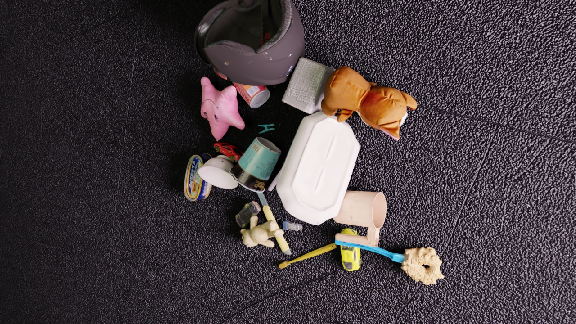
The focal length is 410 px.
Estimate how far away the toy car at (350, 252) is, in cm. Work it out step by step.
Edges: (348, 227), (352, 271)
Physical size across the line of sight ~ 10.7 cm
Apparent size = sqrt((352 - 348)**2 + (271 - 227)**2) = 44 px
Depth = focal length * physical size / apparent size = 410 * 10.7 / 44 = 99.7 cm
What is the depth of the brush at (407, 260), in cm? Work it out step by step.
Edges: (334, 242), (436, 252)
Physical size across the line of sight ~ 23.3 cm
Apparent size = sqrt((436 - 334)**2 + (252 - 242)**2) = 102 px
Depth = focal length * physical size / apparent size = 410 * 23.3 / 102 = 93.7 cm
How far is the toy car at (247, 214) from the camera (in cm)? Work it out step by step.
Edges: (257, 203), (237, 224)
Physical size across the line of sight ~ 8.3 cm
Apparent size = sqrt((257 - 237)**2 + (224 - 203)**2) = 29 px
Depth = focal length * physical size / apparent size = 410 * 8.3 / 29 = 117.3 cm
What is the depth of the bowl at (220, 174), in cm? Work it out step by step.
Edges: (198, 170), (238, 184)
Physical size across the line of sight ~ 12.1 cm
Apparent size = sqrt((238 - 198)**2 + (184 - 170)**2) = 42 px
Depth = focal length * physical size / apparent size = 410 * 12.1 / 42 = 118.1 cm
